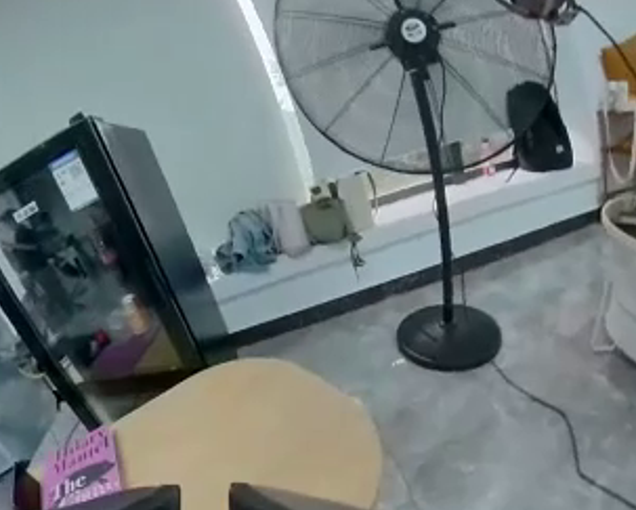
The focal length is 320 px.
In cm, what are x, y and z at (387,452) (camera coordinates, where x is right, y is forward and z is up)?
(23.6, 85.0, -55.4)

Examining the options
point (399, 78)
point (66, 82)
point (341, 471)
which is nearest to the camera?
point (341, 471)

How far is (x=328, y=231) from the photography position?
1433 millimetres

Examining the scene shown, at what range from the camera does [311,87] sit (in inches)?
36.40

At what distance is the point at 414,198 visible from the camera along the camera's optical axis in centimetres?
181.7

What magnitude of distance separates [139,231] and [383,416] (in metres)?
0.92

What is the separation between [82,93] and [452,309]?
1.82m

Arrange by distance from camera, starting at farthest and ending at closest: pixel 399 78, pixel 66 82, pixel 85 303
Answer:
pixel 66 82, pixel 399 78, pixel 85 303

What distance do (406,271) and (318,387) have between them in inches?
46.48

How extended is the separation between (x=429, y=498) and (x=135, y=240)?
94.6 centimetres

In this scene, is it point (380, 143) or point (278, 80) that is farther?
point (278, 80)

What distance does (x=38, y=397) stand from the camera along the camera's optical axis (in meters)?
1.08

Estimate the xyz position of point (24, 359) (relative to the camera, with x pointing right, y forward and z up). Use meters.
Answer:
(-1.165, 0.861, -0.384)

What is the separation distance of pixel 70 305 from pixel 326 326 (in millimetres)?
1190

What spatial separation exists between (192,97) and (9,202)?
42.64 inches

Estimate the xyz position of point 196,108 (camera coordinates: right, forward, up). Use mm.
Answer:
(-505, 1363, 693)

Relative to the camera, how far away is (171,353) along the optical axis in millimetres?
658

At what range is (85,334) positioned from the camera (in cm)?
57.6

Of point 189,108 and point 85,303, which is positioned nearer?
point 85,303

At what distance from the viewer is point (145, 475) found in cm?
39.3

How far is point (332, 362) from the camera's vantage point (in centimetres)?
129.6

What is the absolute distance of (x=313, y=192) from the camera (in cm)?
151.2

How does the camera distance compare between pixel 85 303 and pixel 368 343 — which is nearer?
pixel 85 303
